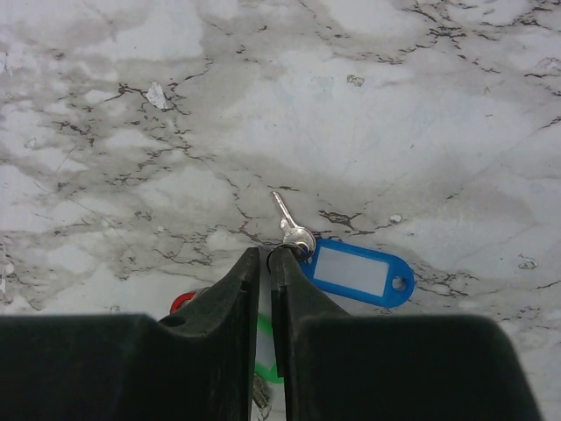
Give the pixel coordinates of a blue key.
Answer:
(355, 272)

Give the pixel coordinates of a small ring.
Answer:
[269, 257]

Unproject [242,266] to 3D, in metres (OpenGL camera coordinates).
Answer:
(-0.014, -0.018, -0.118)

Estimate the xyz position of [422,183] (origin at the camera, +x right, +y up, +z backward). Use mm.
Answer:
(61, 12, -148)

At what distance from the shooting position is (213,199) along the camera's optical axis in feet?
0.51

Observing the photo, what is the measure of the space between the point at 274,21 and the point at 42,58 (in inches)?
4.45

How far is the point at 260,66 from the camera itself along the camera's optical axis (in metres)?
0.15

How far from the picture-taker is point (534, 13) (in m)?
0.14

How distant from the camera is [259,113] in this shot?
6.08 inches

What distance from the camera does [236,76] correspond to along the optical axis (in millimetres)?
156

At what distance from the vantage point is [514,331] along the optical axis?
5.70 inches

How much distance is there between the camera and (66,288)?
0.16 m

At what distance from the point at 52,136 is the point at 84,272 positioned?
67 mm

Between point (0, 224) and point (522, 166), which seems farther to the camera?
point (0, 224)

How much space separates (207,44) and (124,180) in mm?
73

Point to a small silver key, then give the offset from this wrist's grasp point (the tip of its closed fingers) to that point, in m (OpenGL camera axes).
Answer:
(287, 226), offset (0.009, 0.012, -0.004)

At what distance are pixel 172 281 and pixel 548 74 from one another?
0.611 ft

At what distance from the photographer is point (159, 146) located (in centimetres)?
15.9
